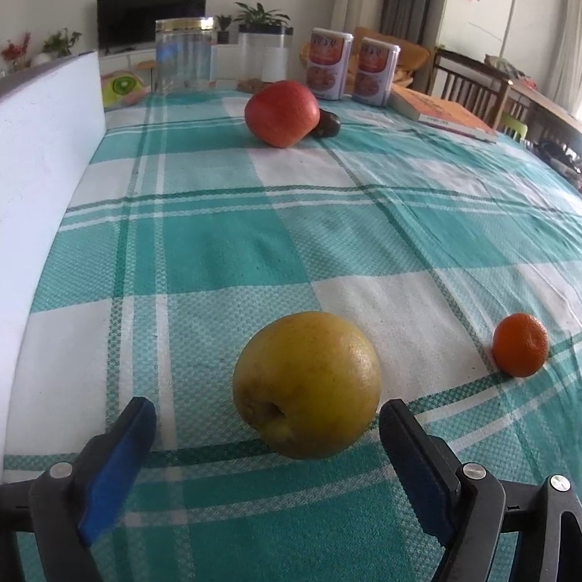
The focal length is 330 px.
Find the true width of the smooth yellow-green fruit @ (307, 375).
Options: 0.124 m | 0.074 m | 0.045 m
0.045 m
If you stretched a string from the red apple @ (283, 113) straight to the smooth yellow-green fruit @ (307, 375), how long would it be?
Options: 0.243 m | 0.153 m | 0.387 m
0.243 m
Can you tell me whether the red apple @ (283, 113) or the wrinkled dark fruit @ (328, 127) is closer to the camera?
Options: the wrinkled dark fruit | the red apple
the red apple
